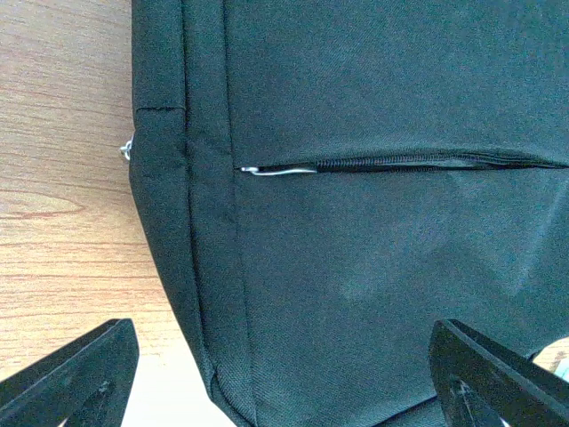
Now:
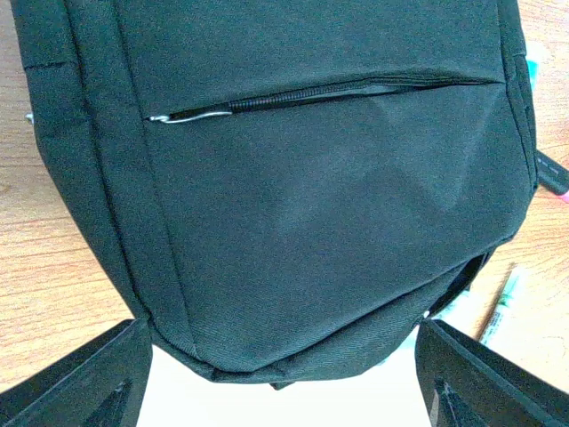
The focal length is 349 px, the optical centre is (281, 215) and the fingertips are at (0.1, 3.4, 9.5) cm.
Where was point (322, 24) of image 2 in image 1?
[416, 98]
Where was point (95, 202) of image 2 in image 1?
[180, 246]
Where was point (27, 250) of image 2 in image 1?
[87, 271]
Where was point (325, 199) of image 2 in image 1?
[394, 270]
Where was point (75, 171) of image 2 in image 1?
[165, 213]
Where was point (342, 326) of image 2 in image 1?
[401, 411]
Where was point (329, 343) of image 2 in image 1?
out of view
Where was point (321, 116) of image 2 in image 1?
[400, 185]
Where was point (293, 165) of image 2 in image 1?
[368, 231]
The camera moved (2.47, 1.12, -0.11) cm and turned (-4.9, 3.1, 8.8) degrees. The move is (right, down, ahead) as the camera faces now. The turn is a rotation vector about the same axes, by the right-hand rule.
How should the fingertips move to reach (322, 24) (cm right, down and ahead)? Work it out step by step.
Match in image 1: (416, 98)
Lens distortion: small
With the camera's turn undone = (416, 98) rotated by (4.9, -3.1, -8.8) degrees = (377, 48)
Parallax in x = 377 - 322 = 55 px
Pixels from centre = 377 - 281 = 96 px
Depth = (focal length × move right - pixels from centre × move ahead) / parallax = (349 × 2.47 - 96 × (-0.11)) / 55 = (862.03 - (-10.56)) / 55 = 872.59 / 55 = 15.9 cm
Right of the camera = (x - centre x) × depth / focal length = (322 - 281) × 15.9 / 349 = 1.9 cm
Down from the camera = (y - centre y) × depth / focal length = (24 - 215) × 15.9 / 349 = -8.7 cm
Offset = (right, down, depth) - fingertips = (1.9, -8.7, 15.9) - (0.1, 3.4, 9.5) = (1.8, -12.1, 6.4) cm
Would the fingertips close on that exact spot? no
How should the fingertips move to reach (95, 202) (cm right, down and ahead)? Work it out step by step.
Match in image 1: (180, 246)
Lens distortion: small
With the camera's turn undone = (180, 246) rotated by (4.9, -3.1, -8.8) degrees = (164, 233)
Parallax in x = 164 - 95 = 69 px
Pixels from centre = 164 - 281 = -117 px
Depth = (focal length × move right - pixels from centre × move ahead) / parallax = (349 × 2.47 - (-117) × (-0.11)) / 69 = (862.03 - 12.87) / 69 = 849.16 / 69 = 12.3 cm
Right of the camera = (x - centre x) × depth / focal length = (95 - 281) × 12.3 / 349 = -6.6 cm
Down from the camera = (y - centre y) × depth / focal length = (202 - 215) × 12.3 / 349 = -0.5 cm
Offset = (right, down, depth) - fingertips = (-6.6, -0.5, 12.3) - (0.1, 3.4, 9.5) = (-6.7, -3.9, 2.8) cm
Would the fingertips close on that exact spot? no
